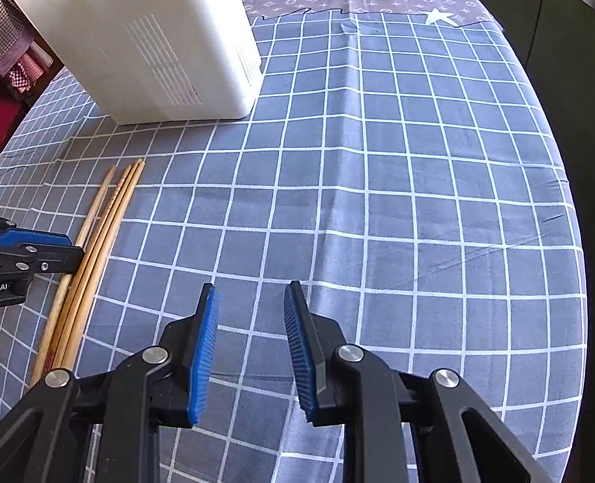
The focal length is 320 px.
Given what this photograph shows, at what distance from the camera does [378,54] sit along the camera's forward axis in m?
0.22

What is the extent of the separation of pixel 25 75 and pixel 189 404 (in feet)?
4.91

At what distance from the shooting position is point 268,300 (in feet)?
0.52

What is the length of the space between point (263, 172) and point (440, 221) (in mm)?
106

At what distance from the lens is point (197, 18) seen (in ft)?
0.44

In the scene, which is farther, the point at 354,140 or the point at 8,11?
the point at 8,11

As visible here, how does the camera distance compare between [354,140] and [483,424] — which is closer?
[483,424]

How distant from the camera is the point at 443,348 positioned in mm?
134

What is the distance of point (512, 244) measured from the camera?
147 mm

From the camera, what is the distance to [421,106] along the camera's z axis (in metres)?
0.19

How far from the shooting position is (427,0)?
0.841ft

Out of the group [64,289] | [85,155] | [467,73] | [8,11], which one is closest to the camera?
[64,289]

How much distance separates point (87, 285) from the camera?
172 mm

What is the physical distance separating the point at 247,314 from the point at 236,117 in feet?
0.45

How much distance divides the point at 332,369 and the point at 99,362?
14.7cm

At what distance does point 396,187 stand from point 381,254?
40 mm

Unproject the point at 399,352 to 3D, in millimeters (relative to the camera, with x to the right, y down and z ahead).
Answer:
(48, 51, 137)

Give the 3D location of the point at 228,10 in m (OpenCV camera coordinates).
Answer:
(-0.035, -0.134, 0.149)

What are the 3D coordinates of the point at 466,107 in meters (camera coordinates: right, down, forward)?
(0.121, -0.088, 0.188)

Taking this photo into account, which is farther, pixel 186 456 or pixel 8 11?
pixel 8 11

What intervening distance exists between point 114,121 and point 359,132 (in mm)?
217

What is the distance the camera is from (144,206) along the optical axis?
0.639 feet

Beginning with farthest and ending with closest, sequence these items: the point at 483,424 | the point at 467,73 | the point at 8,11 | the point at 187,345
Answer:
the point at 8,11, the point at 467,73, the point at 187,345, the point at 483,424
